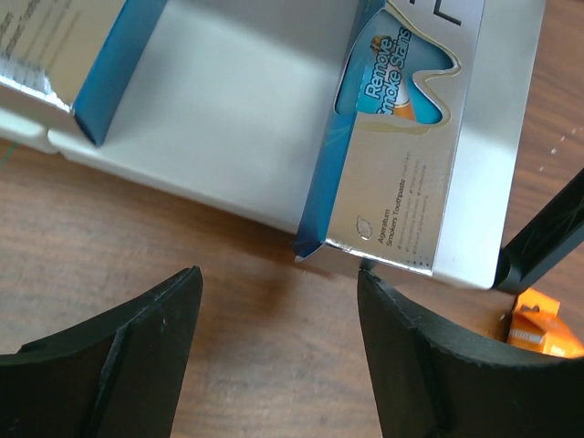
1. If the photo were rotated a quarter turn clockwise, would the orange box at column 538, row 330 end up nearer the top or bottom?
Bottom.
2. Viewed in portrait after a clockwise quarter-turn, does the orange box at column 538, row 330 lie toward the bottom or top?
Bottom.
